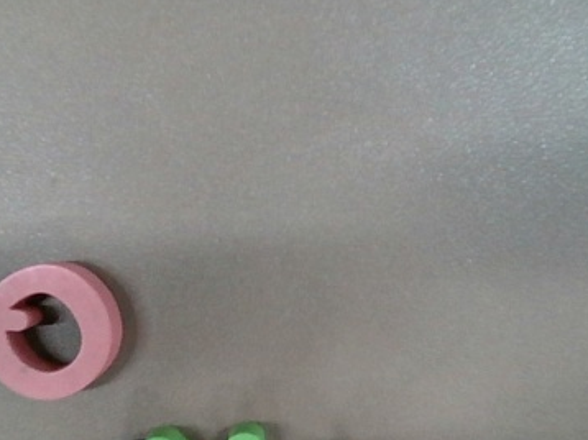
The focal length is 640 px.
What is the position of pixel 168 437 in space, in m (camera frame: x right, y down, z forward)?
(-0.029, 0.050, 0.143)

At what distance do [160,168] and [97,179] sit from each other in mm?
15

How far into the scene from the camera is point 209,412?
6.03 inches

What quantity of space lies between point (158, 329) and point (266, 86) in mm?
64

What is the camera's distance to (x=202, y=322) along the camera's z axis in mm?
152

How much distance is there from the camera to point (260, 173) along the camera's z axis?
0.150 meters

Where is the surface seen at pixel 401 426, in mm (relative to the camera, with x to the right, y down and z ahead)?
(26, 50, 152)

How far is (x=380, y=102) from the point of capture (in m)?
0.148

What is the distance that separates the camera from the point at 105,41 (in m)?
0.150

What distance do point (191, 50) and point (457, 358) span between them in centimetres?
9.6

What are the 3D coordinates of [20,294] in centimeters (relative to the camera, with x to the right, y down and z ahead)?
(-6.4, 1.7, 14.5)

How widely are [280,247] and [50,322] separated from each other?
6.0 centimetres

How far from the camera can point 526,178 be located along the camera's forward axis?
14.8 cm

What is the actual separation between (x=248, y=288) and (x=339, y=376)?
30 millimetres

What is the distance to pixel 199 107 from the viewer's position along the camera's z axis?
15.0cm

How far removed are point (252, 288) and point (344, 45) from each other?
6.0 cm

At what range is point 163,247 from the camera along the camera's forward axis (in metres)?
0.152

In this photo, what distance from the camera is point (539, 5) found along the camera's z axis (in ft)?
0.479
